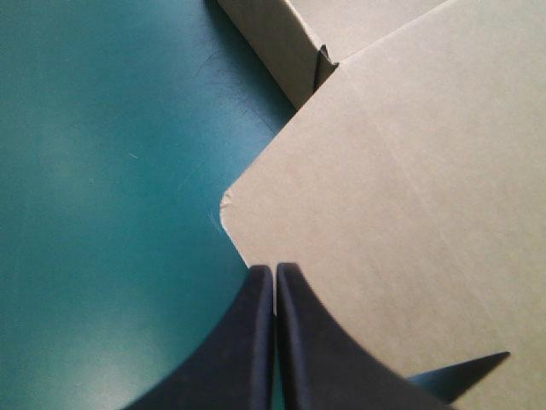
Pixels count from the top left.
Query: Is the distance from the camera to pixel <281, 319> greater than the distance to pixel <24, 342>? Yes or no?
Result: no
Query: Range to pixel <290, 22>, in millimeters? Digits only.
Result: 246
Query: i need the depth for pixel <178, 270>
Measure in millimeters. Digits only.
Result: 297
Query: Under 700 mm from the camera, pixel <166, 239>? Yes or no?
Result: yes
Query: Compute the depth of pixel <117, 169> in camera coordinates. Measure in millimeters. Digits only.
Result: 323
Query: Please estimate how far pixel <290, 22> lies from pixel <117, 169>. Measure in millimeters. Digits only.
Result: 171
